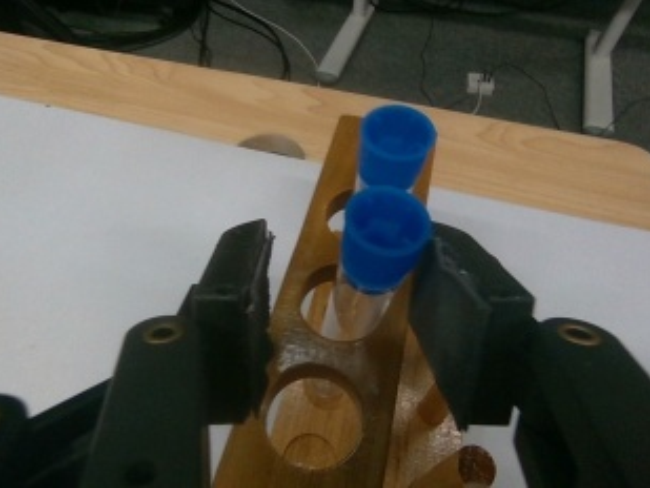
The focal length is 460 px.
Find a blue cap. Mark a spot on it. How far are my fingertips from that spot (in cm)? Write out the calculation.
Where the fingertips would meet: at (331, 261), depth ≈ 11.2 cm
Blue cap: at (388, 230), depth ≈ 7.8 cm
Ahead = object depth − fingertip depth = 7.8 − 11.2 = -3.4 cm
Right of the fingertips ≈ 0.7 cm
Down from the fingertips ≈ -0.7 cm
Total distance = √(ahead² + right² + down²) = √((-3.4)² + 0.7² + (-0.7)²) = 3.5 cm
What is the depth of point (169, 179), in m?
0.265
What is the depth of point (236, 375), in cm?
7.6
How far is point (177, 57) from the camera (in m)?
1.464
